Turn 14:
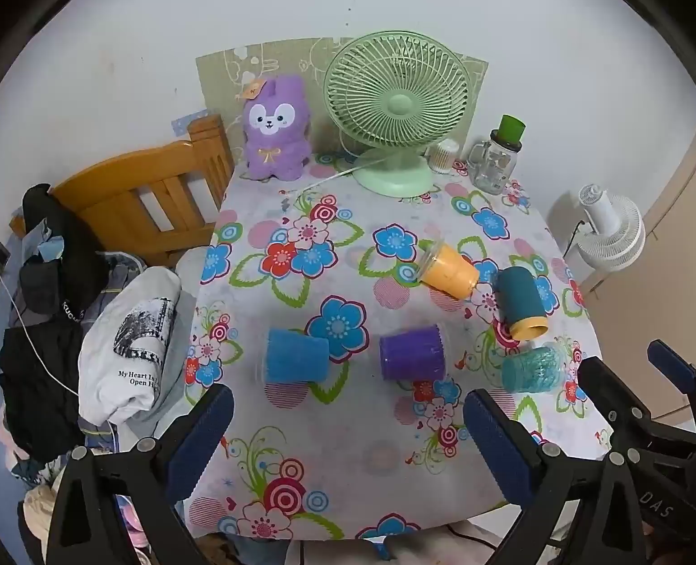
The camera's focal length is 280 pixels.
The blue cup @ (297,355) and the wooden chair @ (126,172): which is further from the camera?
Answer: The wooden chair
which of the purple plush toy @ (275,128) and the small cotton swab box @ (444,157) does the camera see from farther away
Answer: The small cotton swab box
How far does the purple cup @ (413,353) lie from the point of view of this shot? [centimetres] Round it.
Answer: 29 centimetres
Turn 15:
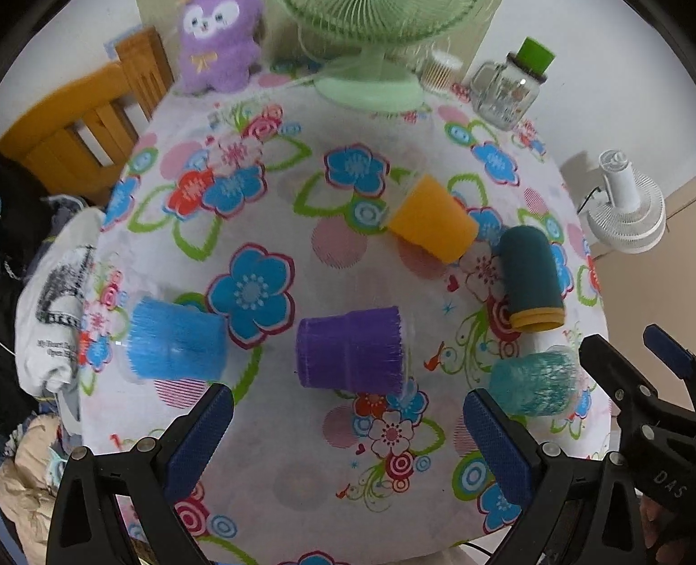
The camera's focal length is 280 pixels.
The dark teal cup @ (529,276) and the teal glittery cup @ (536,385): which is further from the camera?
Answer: The dark teal cup
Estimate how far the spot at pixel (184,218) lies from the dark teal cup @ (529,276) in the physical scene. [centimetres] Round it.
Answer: 36 centimetres
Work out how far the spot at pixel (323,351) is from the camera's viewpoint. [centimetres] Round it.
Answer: 18 centimetres
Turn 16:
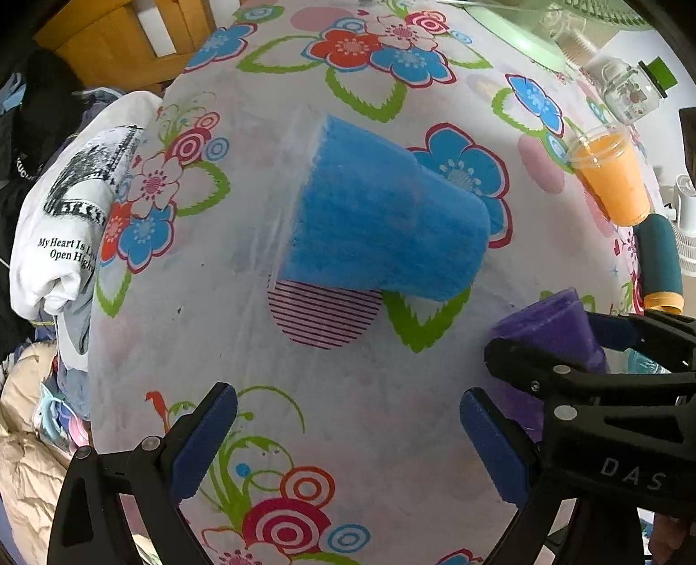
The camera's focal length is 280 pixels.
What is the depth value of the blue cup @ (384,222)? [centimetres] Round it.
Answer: 8 centimetres
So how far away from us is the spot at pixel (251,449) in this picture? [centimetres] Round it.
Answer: 12 centimetres
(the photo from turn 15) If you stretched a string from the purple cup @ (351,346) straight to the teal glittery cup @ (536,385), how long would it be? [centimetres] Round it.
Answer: 17 centimetres
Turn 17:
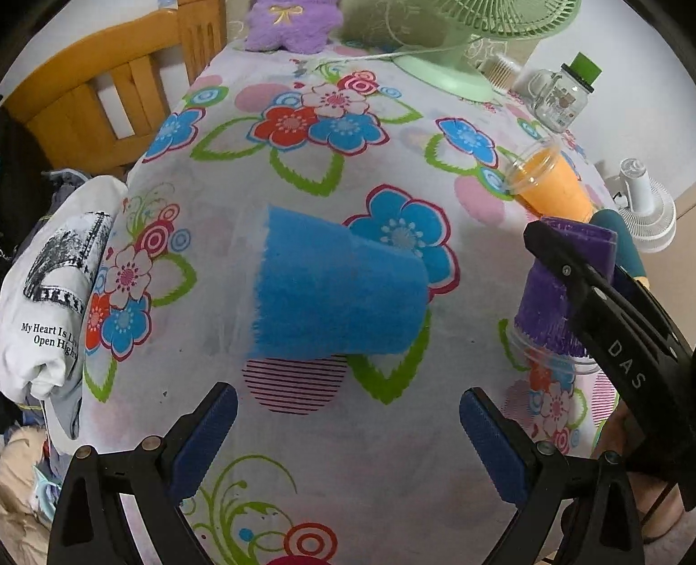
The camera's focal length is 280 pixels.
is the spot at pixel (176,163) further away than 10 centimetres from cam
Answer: Yes
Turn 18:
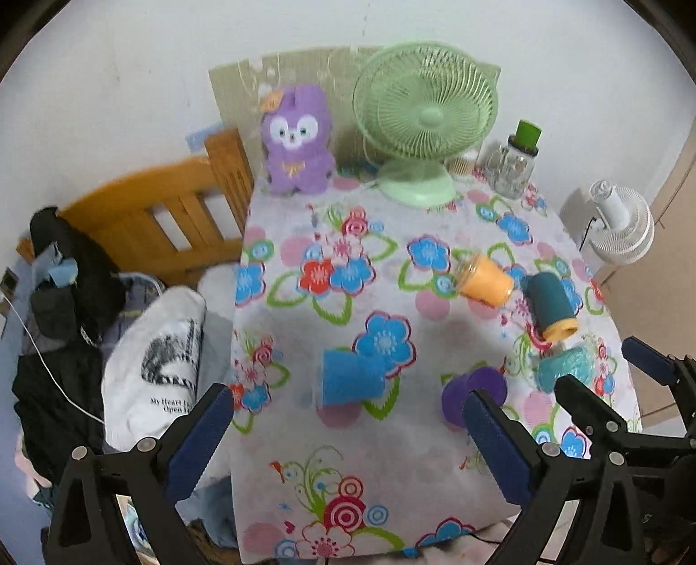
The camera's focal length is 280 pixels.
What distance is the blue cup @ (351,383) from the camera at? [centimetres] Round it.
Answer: 29 centimetres
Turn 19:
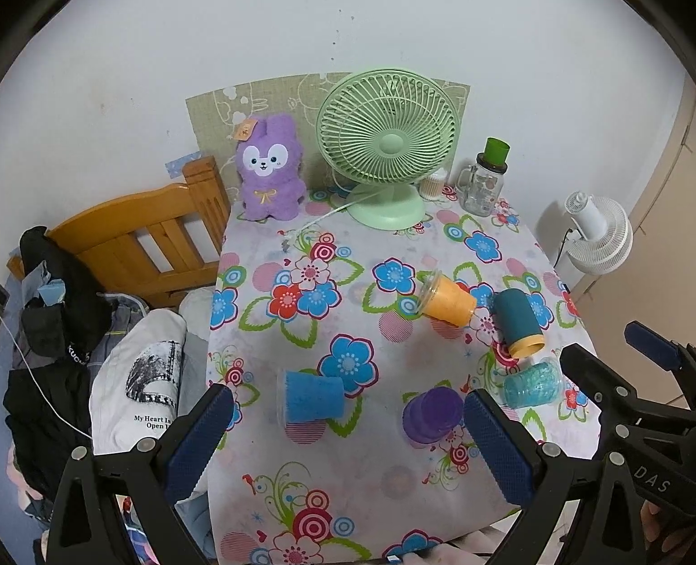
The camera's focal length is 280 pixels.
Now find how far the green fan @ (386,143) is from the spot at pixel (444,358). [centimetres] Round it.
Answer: 33 centimetres
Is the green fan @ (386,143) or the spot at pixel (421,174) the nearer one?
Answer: The green fan @ (386,143)
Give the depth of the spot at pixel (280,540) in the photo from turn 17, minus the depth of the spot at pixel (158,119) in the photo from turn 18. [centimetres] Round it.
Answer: -32 centimetres
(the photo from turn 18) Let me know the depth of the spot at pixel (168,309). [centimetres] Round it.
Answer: 55 centimetres
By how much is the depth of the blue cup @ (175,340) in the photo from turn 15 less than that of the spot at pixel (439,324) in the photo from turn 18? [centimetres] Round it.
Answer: 22 centimetres
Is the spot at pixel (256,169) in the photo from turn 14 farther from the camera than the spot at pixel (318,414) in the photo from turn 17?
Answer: Yes
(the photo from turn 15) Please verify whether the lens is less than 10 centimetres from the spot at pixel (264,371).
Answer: No
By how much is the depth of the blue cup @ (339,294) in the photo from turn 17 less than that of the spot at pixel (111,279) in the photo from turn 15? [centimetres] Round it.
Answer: 13 centimetres
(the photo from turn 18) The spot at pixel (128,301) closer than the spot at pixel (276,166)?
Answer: No
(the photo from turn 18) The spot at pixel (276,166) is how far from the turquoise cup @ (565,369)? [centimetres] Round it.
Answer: 59 centimetres
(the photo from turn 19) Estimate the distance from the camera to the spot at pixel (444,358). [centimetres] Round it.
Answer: 39 centimetres
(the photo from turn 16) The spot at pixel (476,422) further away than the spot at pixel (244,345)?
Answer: No
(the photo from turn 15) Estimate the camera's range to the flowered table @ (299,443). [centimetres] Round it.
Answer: 20 centimetres
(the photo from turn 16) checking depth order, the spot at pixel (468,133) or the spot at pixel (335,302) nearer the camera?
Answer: The spot at pixel (335,302)
